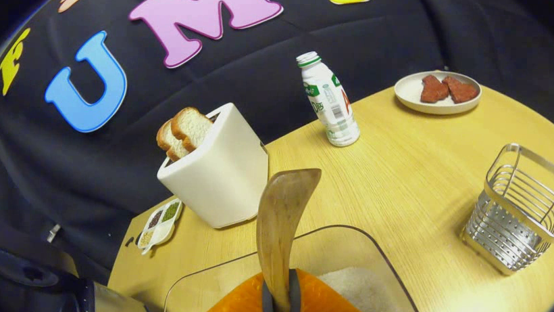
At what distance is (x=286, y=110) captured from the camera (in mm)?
620

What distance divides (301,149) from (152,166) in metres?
0.485

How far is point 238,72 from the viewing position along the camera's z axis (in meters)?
0.546

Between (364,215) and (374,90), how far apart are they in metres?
0.533

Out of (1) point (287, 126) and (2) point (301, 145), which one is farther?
(1) point (287, 126)

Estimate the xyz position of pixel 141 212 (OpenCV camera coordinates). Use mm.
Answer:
(-510, 224, 668)

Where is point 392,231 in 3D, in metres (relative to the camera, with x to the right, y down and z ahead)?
(0.136, 0.098, 0.213)

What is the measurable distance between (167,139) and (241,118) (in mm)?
170

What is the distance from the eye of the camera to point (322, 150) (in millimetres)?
424

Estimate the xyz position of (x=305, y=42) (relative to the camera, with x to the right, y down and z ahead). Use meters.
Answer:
(0.078, -0.365, 0.527)

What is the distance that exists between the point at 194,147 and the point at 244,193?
11.1 cm

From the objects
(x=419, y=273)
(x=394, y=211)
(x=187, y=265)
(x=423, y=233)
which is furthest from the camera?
(x=187, y=265)

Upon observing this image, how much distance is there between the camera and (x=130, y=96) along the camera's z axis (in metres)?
0.505

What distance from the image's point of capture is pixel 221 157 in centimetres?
29.8

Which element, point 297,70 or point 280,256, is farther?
point 297,70

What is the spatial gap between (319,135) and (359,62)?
12.96 inches

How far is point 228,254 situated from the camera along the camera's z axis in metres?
0.308

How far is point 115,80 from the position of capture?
466 mm

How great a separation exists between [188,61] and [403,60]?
671 millimetres

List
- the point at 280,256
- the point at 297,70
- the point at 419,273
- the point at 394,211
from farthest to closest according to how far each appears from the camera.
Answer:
the point at 297,70
the point at 394,211
the point at 419,273
the point at 280,256

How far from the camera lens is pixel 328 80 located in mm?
329

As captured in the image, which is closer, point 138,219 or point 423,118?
point 423,118

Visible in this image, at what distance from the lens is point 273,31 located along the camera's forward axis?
1.643 feet
